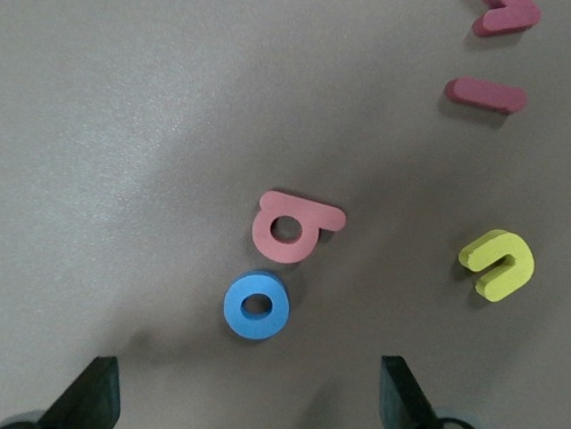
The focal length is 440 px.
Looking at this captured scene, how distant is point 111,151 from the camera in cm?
16.0

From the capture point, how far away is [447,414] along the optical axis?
0.185m

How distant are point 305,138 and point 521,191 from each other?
0.089 m

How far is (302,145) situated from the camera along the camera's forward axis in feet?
0.543

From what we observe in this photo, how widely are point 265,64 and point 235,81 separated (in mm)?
13

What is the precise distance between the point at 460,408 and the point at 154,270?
0.447 ft

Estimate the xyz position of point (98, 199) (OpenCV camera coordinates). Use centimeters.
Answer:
(-6.9, -0.6, 16.1)

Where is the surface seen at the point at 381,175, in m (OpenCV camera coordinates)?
(0.037, -0.015, 0.170)

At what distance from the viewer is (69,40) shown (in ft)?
0.503

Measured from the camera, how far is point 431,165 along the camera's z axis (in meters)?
0.171

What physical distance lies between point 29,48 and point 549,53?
19.4 centimetres

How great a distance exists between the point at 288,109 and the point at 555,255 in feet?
0.403

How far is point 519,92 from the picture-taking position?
0.165m

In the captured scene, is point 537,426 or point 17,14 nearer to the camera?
point 17,14

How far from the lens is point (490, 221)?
0.176 metres

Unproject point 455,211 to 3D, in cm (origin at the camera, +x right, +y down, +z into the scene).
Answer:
(6.6, -0.1, 17.4)

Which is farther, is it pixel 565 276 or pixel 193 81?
pixel 565 276

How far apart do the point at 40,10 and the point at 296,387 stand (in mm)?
169

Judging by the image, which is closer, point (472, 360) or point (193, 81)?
point (193, 81)

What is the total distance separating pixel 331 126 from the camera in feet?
0.543

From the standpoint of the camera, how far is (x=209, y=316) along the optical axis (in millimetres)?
171
